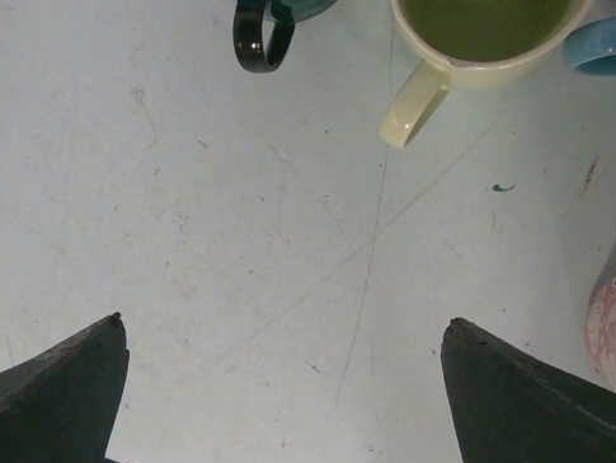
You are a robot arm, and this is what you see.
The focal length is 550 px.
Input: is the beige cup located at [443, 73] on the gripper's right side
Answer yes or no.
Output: Yes.
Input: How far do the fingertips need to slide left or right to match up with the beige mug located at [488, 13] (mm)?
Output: right by 113
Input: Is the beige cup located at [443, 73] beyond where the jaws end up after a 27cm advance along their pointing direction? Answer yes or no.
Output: No.
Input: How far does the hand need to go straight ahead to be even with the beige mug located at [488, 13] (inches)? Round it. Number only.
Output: 9
